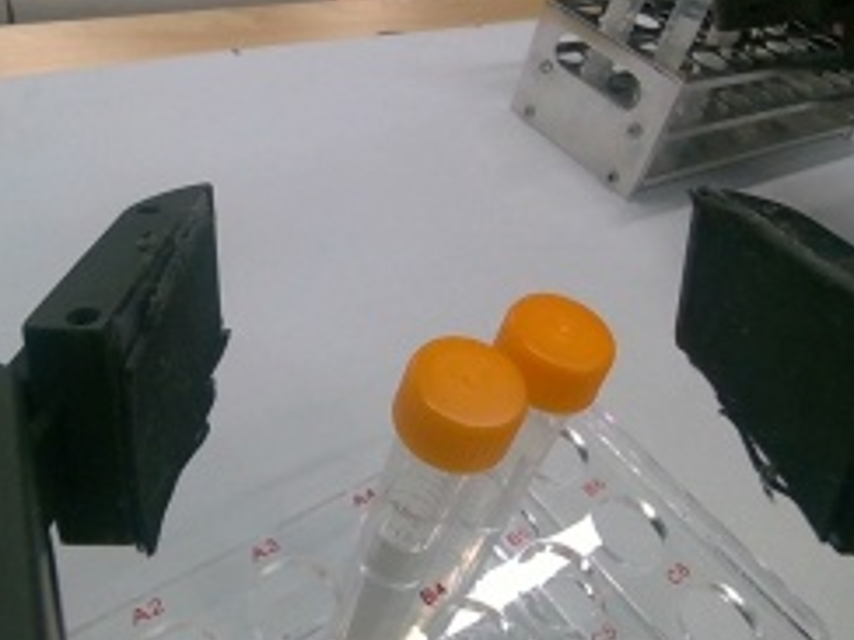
* **grip width for the orange cap at <460, 396>:** 2 cm
